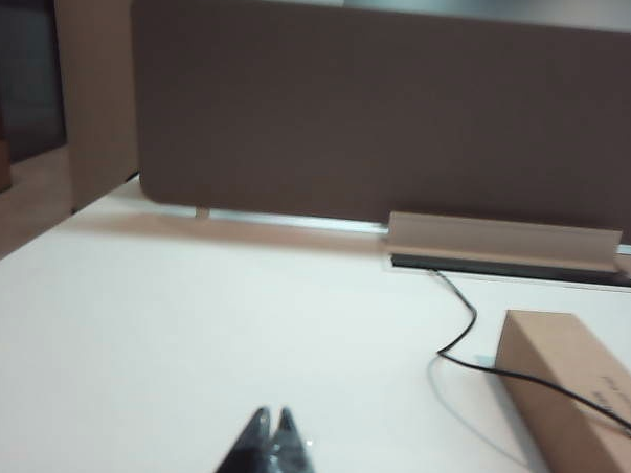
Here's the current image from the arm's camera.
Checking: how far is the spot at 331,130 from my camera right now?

0.746 metres.

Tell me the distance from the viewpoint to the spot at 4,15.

3.223 metres.

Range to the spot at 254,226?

0.806 metres.

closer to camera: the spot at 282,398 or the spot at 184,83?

The spot at 282,398.

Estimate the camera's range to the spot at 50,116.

3.768 metres.

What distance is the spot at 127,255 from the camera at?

0.660 metres.

